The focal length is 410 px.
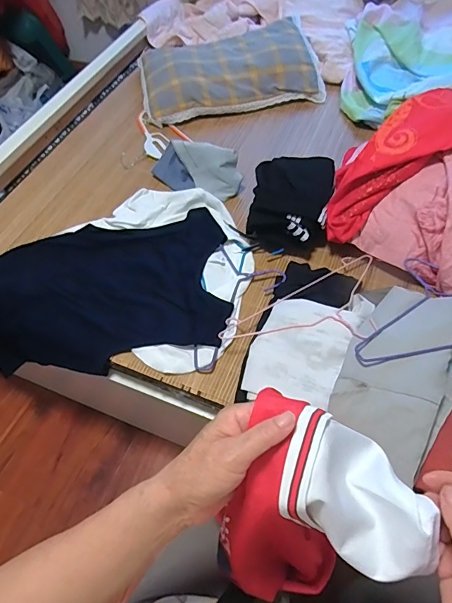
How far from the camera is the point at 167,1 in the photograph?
1.51m

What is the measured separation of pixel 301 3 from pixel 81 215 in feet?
3.34

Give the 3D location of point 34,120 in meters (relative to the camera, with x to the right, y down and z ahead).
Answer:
(-0.519, -0.492, 1.108)

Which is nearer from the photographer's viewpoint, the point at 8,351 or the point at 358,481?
the point at 358,481

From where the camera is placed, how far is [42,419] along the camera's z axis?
1160 millimetres

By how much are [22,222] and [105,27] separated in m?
1.33

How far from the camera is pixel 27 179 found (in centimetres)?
108.3

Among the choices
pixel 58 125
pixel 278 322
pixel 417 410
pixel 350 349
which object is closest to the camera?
pixel 417 410

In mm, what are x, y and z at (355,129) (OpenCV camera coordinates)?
(365, -481, 1146)

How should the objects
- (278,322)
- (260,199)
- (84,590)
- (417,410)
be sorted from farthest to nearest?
(260,199) > (278,322) > (417,410) > (84,590)

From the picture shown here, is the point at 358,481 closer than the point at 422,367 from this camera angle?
Yes

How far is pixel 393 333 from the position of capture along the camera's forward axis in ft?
2.21

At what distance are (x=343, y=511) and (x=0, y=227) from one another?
0.98m

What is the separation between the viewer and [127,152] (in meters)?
1.11

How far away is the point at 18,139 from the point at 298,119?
0.77 metres

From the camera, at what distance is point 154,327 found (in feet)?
2.72

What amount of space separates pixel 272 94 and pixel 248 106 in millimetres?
79

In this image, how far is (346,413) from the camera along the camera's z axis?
0.61 m

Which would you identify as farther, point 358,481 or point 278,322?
point 278,322

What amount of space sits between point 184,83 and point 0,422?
109.8 centimetres

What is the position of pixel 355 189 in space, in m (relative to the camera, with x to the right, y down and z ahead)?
(0.270, -0.235, 0.854)

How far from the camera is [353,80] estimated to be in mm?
1225

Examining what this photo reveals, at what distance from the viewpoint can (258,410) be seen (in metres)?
0.34
